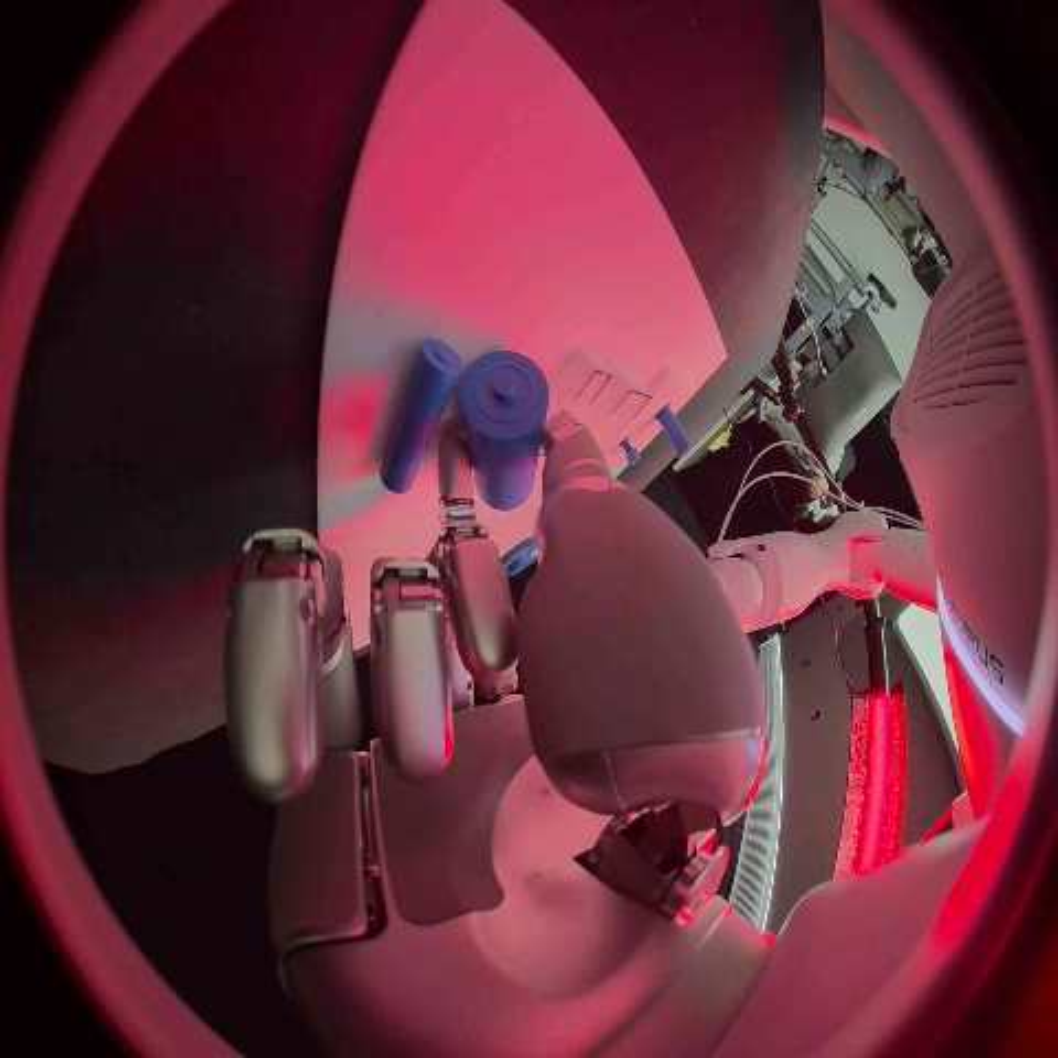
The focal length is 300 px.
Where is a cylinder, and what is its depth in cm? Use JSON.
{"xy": [435, 373], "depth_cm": 7.9}
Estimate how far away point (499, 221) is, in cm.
6.6
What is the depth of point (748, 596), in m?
0.323
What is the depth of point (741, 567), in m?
0.335
